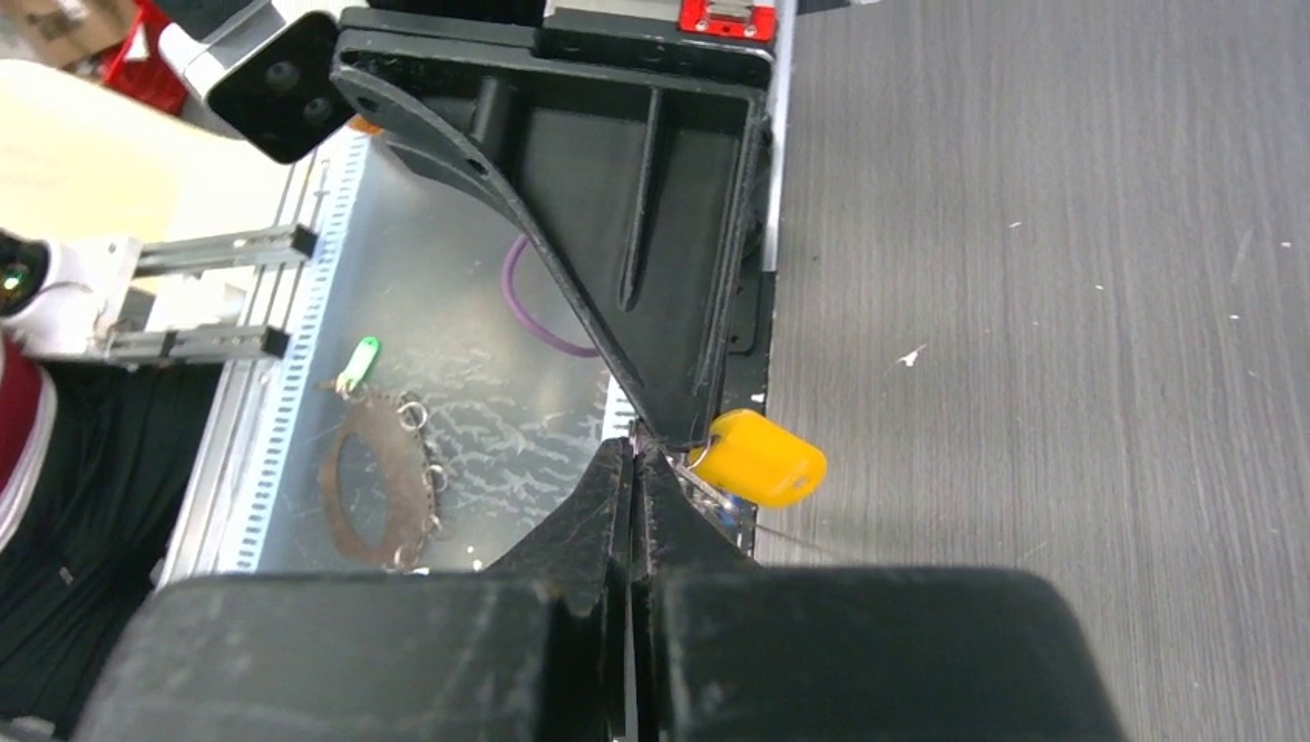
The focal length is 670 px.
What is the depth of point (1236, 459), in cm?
38.6
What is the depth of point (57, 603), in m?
0.73
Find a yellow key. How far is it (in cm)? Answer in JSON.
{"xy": [762, 464], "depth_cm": 16.4}
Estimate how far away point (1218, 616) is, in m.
0.37
